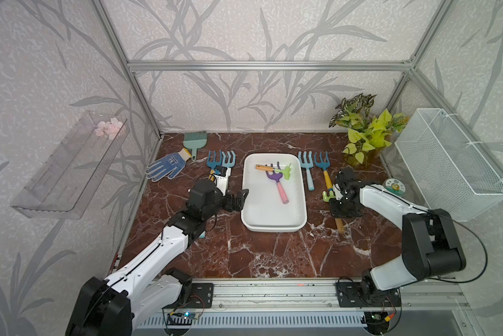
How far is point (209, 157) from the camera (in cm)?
112.0
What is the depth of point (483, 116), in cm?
69.1
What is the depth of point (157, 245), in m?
0.51
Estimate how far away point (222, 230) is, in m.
0.90
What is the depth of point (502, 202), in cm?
60.2
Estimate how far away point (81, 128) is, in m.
0.74
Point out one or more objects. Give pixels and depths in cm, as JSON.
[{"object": "potted green plant", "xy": [368, 133], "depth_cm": 90.8}, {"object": "pink artificial flowers", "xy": [110, 128], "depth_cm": 78.2}, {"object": "white wire mesh basket", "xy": [461, 187], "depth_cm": 61.4}, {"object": "blue dotted work glove", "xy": [170, 163], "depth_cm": 109.7}]
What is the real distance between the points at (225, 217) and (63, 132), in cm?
60.5
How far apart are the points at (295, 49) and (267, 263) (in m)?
0.83
